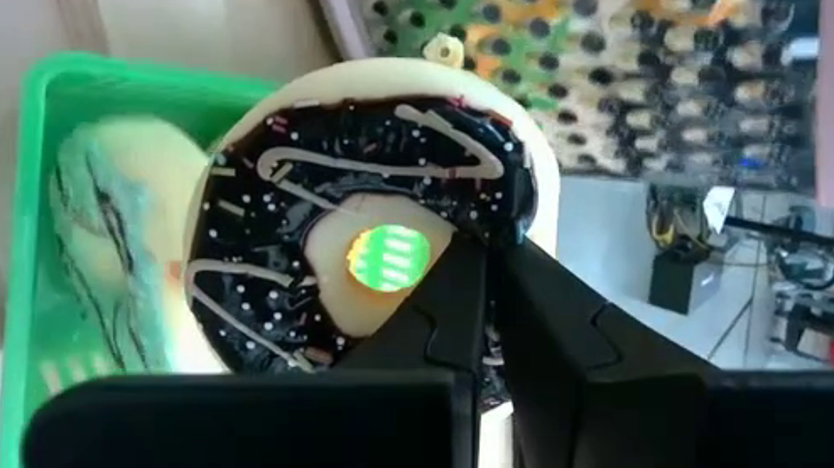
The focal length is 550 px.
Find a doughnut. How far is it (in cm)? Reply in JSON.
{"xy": [360, 249], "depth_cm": 10.7}
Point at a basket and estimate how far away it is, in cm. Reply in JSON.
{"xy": [80, 206], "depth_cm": 14.1}
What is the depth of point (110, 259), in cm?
14.2
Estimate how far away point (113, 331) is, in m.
0.145
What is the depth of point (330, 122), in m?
0.099
